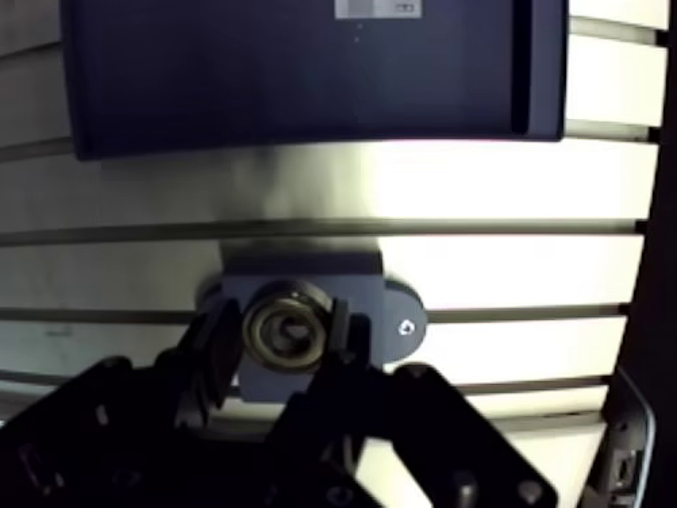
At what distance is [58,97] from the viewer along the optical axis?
0.23 m

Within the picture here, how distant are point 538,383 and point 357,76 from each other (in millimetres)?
200

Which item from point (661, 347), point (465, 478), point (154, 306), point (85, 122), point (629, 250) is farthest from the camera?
point (661, 347)

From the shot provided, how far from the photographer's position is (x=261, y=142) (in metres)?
0.21

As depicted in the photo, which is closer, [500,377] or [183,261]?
[183,261]

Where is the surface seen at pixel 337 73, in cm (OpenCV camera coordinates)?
(-0.1, -7.7, 21.2)

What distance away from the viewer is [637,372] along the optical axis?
1.38m

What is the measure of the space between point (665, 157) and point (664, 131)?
69mm

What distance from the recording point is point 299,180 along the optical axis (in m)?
0.24

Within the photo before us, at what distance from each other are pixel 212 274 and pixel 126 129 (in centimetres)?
8.6

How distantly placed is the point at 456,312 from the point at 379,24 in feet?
0.50

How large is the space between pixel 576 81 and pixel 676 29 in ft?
3.81

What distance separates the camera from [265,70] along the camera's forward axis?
0.21m

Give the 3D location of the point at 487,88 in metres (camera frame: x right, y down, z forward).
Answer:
(0.063, -0.072, 0.210)

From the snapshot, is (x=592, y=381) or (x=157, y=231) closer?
(x=157, y=231)

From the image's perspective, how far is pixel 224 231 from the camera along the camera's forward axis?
25.7cm

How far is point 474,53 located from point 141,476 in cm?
19.9

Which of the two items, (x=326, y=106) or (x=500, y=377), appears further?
(x=500, y=377)

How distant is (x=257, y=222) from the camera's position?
256mm

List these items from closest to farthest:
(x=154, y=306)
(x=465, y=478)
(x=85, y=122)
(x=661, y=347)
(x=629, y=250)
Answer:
(x=465, y=478)
(x=85, y=122)
(x=629, y=250)
(x=154, y=306)
(x=661, y=347)

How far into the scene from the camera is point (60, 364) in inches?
11.49

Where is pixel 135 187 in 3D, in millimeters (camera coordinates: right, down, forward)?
(-101, -33, 243)

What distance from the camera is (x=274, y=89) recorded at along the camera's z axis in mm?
216
